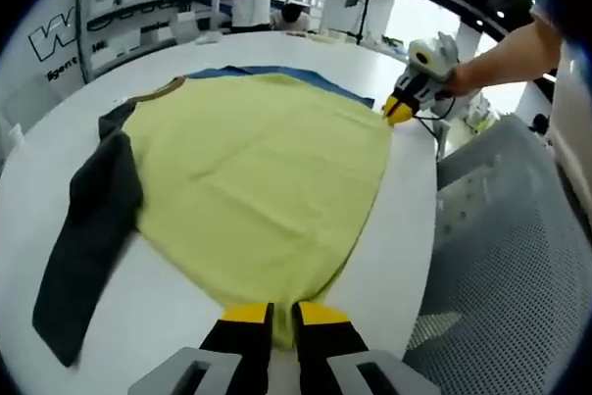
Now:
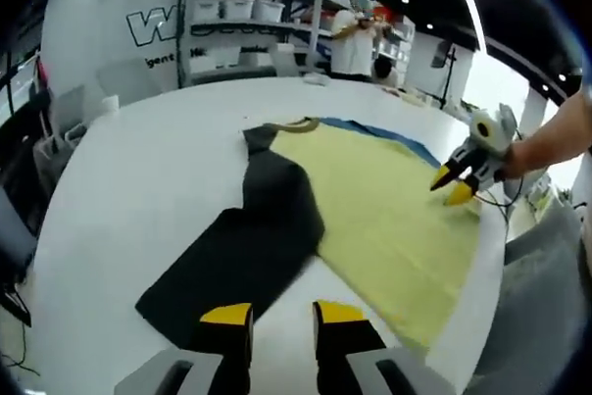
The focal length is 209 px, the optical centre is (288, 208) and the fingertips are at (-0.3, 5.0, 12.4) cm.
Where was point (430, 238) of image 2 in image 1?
[300, 173]
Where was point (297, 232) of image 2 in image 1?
[110, 210]
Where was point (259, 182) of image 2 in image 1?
[84, 168]
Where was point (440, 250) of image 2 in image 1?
[317, 185]
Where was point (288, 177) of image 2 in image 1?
[108, 152]
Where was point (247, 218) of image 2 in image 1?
[85, 208]
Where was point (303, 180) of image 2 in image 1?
[123, 150]
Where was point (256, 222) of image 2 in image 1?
[91, 210]
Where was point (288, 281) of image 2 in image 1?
[109, 269]
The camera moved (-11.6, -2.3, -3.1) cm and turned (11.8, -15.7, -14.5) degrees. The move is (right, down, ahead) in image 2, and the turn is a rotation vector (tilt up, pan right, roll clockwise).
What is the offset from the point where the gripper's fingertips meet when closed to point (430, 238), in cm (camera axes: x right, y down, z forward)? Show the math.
Same point in image 1: (300, 173)
Lens distortion: too large to triangulate
Depth by eye ≈ 22.3 cm
Right of the camera ≈ 18.5 cm
Down from the camera ≈ 3.9 cm
From the fingertips = (right, down, depth) - fingertips = (18.5, 3.9, 22.3) - (-0.3, 5.0, 12.4) = (18.8, -1.1, 9.9) cm
Between the fingers? no
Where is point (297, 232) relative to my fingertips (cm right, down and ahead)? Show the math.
Same point in image 1: (110, 210)
Lens distortion: too large to triangulate
Depth by eye ≈ 20.3 cm
Right of the camera = (x - centre x) * depth / focal length = (297 - 288) * 20.3 / 209 = 0.9 cm
Down from the camera = (y - centre y) * depth / focal length = (232 - 208) * 20.3 / 209 = 2.3 cm
From the fingertips = (right, down, depth) - fingertips = (0.9, 2.3, 20.3) - (-0.3, 5.0, 12.4) = (1.2, -2.7, 7.9) cm
Between the fingers? no
